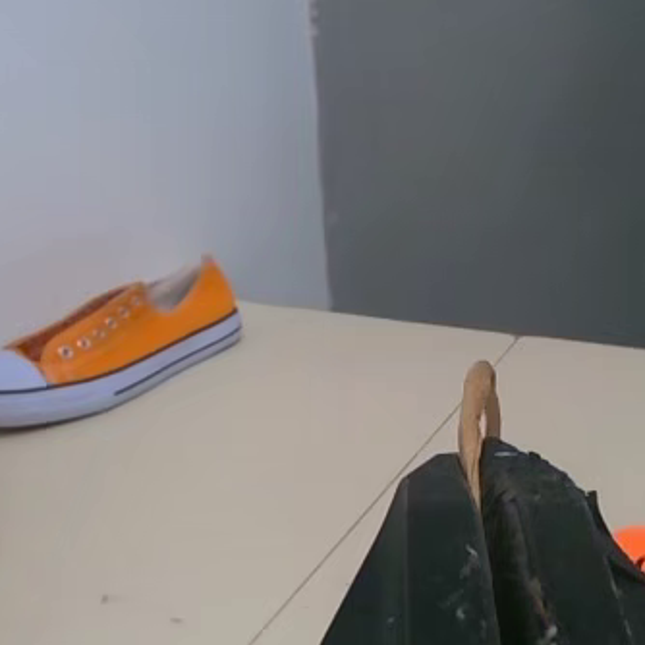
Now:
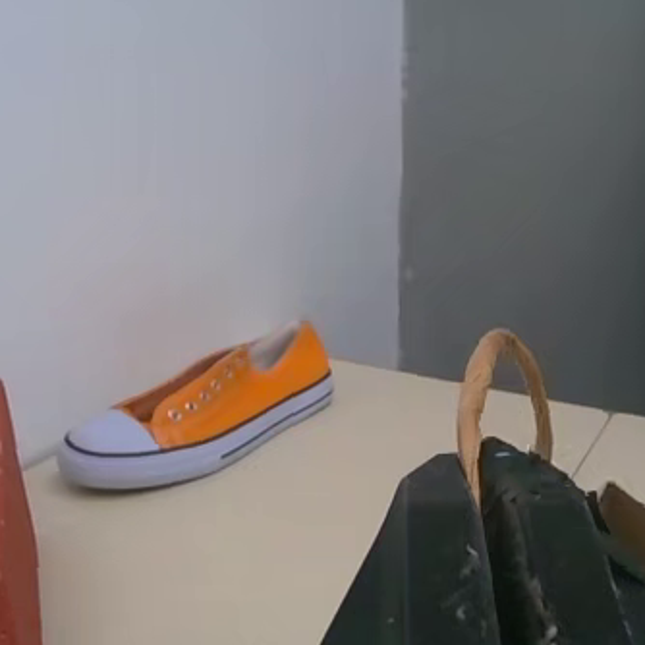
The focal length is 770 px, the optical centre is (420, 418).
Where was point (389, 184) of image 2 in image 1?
[305, 128]
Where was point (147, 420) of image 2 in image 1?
[37, 358]
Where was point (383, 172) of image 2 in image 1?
[297, 116]
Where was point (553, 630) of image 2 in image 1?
on the gripper
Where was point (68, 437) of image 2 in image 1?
out of view
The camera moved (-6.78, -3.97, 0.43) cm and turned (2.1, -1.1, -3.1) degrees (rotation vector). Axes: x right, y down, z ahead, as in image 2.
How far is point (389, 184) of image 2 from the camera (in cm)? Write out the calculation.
In image 1: (305, 128)
Lens distortion: small
With the camera's turn undone = (305, 128) rotated by (-2.1, 1.1, 3.1) degrees = (336, 155)
Shift in x = 336 - 389 = -53 px
Pixels from centre = 336 - 420 = -84 px
Depth = (focal length · move right - pixels from centre · move ahead) / shift = (770 · (-6.78) - (-84) · 0.43) / (-53) = (-5220.6 - (-36.12)) / (-53) = -5184.48 / (-53) = 97.8 cm
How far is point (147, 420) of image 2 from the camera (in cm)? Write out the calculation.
In image 1: (37, 358)
Lens distortion: small
With the camera's turn undone = (37, 358) rotated by (-2.1, 1.1, 3.1) degrees = (59, 367)
Shift in x = 59 - 147 = -88 px
Pixels from centre = 59 - 420 = -361 px
Depth = (focal length · move right - pixels from centre · move ahead) / shift = (770 · (-6.78) - (-361) · 0.43) / (-88) = (-5220.6 - (-155.23)) / (-88) = -5065.37 / (-88) = 57.6 cm
